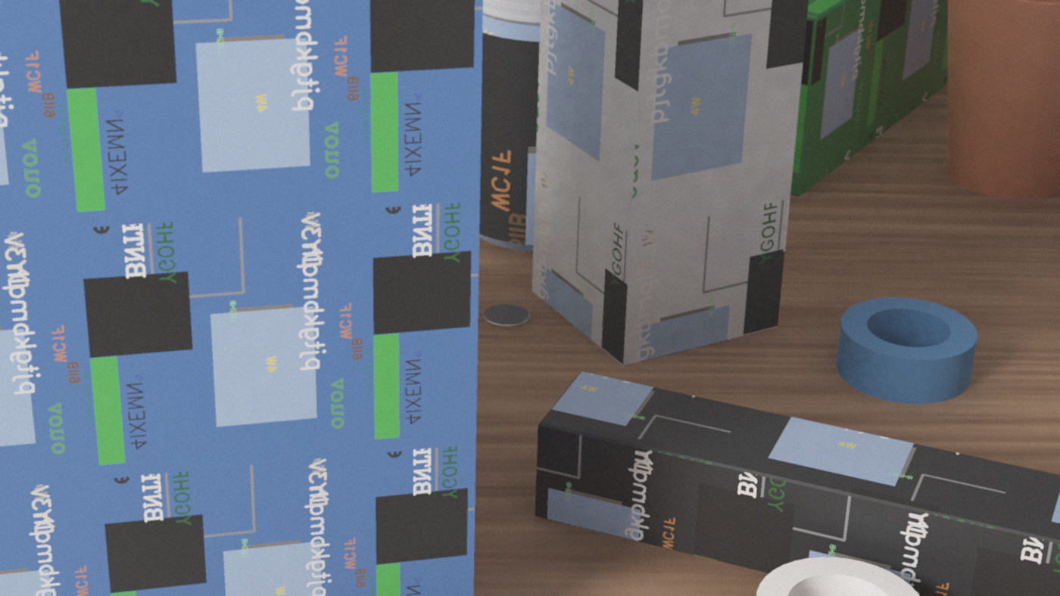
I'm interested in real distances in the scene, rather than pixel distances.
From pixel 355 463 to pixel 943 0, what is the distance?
56.4 centimetres

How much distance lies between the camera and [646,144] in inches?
27.73

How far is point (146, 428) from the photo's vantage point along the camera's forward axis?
1.692ft

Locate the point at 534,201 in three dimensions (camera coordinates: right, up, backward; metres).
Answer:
(0.002, 0.041, -0.818)

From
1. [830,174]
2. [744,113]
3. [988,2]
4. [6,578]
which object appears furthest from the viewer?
[830,174]

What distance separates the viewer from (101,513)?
1.720 feet

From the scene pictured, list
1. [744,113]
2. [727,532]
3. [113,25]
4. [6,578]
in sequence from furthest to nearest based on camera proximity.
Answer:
1. [744,113]
2. [727,532]
3. [6,578]
4. [113,25]

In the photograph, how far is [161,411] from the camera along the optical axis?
51.4 centimetres

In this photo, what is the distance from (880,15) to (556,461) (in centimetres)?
37.8

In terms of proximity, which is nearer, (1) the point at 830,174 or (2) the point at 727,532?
(2) the point at 727,532

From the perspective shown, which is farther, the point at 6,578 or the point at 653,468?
the point at 653,468

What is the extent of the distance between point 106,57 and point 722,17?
29.1 centimetres

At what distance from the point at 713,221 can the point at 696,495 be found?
0.150 m

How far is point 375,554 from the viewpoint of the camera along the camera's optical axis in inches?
21.66

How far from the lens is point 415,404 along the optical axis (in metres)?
0.531

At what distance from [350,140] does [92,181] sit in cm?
6.5

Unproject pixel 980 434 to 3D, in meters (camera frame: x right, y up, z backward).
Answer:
(0.165, -0.050, -0.705)

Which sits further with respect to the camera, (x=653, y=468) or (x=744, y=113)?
(x=744, y=113)

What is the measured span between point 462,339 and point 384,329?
0.073 ft

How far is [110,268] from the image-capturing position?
493mm

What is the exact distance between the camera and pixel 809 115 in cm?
87.9

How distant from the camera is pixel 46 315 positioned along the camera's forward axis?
0.495 m

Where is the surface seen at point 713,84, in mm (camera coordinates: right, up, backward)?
(68, 79, -708)
